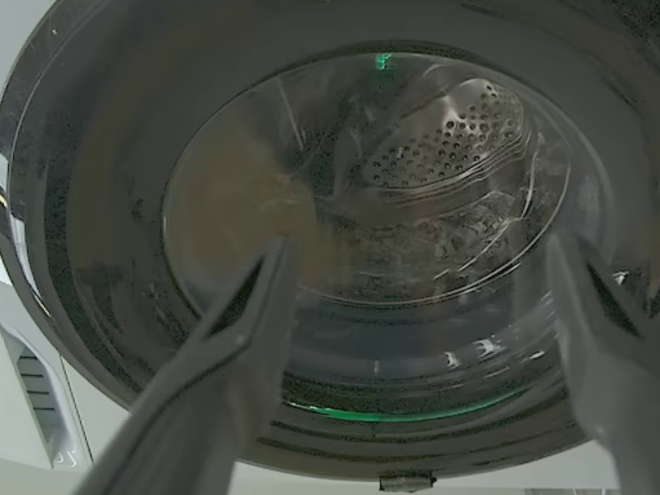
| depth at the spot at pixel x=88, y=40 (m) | 0.309 |
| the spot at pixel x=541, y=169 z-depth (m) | 0.428 |
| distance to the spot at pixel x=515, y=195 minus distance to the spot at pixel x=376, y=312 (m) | -0.079 |
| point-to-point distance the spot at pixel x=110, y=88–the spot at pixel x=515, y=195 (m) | 0.276 |
